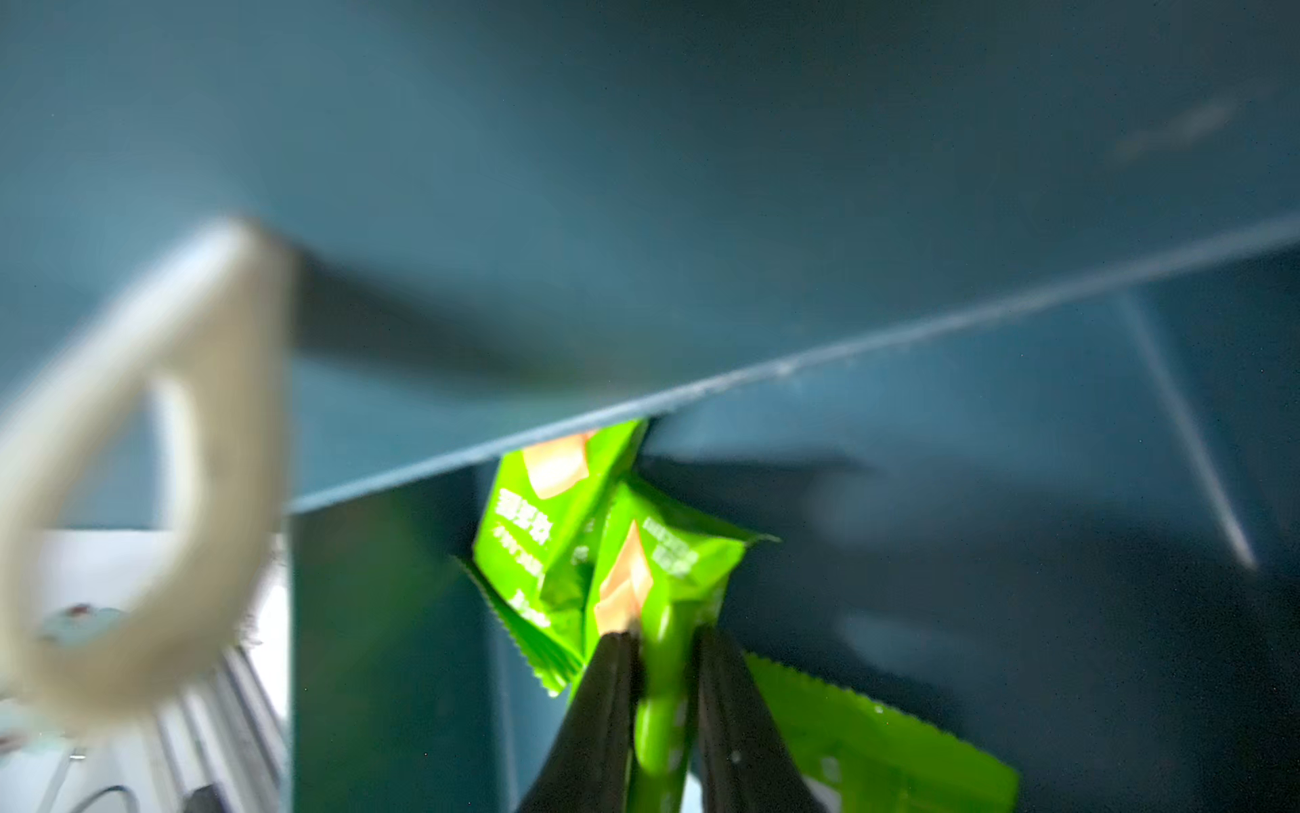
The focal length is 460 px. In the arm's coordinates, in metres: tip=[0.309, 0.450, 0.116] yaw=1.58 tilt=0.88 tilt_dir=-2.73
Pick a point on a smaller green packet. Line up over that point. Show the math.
Smaller green packet: at (692, 546)
Spot straight below the gripper: (655, 664)
Offset right in the picture ~ 0.014 m
Offset up in the picture ~ 0.021 m
Picture right, in the arm's axes = (cos(yaw), sin(yaw)) = (cos(1.58), sin(1.58)) = (-0.009, 1.000)
Picture up, in the arm's axes = (-sin(yaw), cos(yaw)) = (-1.000, -0.009)
Move = offset right * picture right + offset up * picture up = 0.014 * (-0.009, 1.000) + 0.021 * (-1.000, -0.009) = (-0.021, 0.014) m
New position = tip + move = (0.309, 0.450) + (-0.021, 0.014) = (0.288, 0.464) m
Length of the move = sqrt((-0.021)**2 + 0.014**2) = 0.025 m
Lined up to begin with (within 0.02 m)? 0.025 >= 0.02, so no
